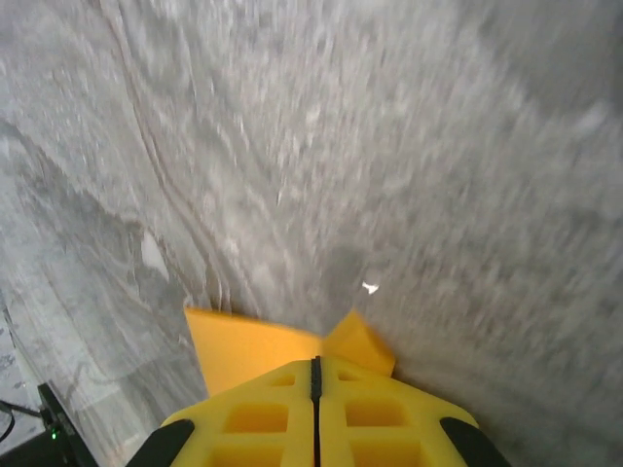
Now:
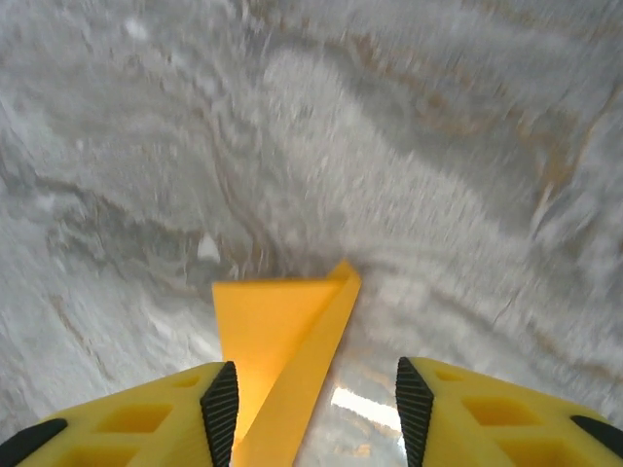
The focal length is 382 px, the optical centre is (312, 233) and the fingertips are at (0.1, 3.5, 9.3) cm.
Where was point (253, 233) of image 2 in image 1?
[203, 248]
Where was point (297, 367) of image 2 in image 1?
out of view
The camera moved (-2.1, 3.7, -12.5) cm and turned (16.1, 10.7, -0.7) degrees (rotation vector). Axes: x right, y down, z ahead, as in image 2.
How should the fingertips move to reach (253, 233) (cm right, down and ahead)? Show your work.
Same point in image 1: (203, 248)
Lens distortion: small
Corrected for the turn = (203, 248) rotated by (-16.1, -10.7, 0.7) degrees = (110, 364)
Shift in x = 110 - 253 = -143 px
Pixels from centre = 110 - 312 = -202 px
Depth = (focal length × move right - pixels from centre × move ahead) / shift = (382 × (-2.1) - (-202) × (-12.5)) / (-143) = (-802.2 - 2525) / (-143) = -3327.2 / (-143) = 23.3 cm
Right of the camera = (x - centre x) × depth / focal length = (253 - 312) × 23.3 / 382 = -3.6 cm
Down from the camera = (y - centre y) × depth / focal length = (233 - 233) × 23.3 / 382 = 0.0 cm
Offset = (right, down, depth) - fingertips = (-3.6, 0.0, 23.3) - (0.1, 3.5, 9.3) = (-3.7, -3.5, 14.0) cm
Would closing now pinch that exact spot? no
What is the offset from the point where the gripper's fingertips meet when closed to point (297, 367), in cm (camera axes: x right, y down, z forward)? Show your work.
Same point in image 1: out of view, so can't triangulate
Depth by eye ≈ 18.5 cm
Right of the camera = (x - centre x) × depth / focal length = (297 - 312) × 18.5 / 382 = -0.7 cm
Down from the camera = (y - centre y) × depth / focal length = (367 - 233) × 18.5 / 382 = 6.5 cm
Offset = (right, down, depth) - fingertips = (-0.7, 6.5, 18.5) - (0.1, 3.5, 9.3) = (-0.8, 3.0, 9.2) cm
Would closing now pinch that exact spot? no
